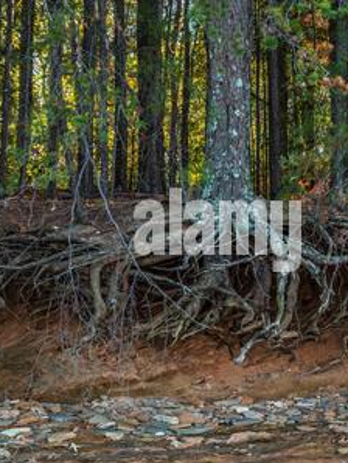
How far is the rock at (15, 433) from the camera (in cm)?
502.0
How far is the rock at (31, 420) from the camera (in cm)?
541.2
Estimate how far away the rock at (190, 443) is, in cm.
487.5
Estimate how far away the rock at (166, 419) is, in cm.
548.0
